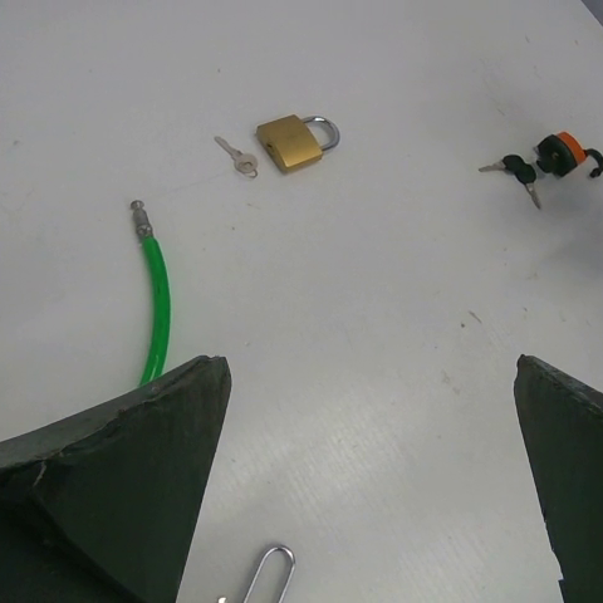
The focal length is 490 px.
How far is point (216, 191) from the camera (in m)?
0.405
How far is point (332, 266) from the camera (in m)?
0.413
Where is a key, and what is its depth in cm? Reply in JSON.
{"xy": [234, 155], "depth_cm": 42.1}
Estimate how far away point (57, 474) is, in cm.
7.1
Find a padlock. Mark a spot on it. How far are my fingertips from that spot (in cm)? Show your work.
Where the fingertips would meet: at (368, 366), depth ≈ 14.9 cm
Padlock: at (294, 142), depth ≈ 42.8 cm
Forward = object depth − fingertip depth = 42.8 − 14.9 = 27.9 cm
Right of the fingertips ≈ -6.5 cm
Down from the fingertips ≈ -16.1 cm
Total distance = √(forward² + right² + down²) = √(27.9² + (-6.5)² + (-16.1)²) = 32.9 cm
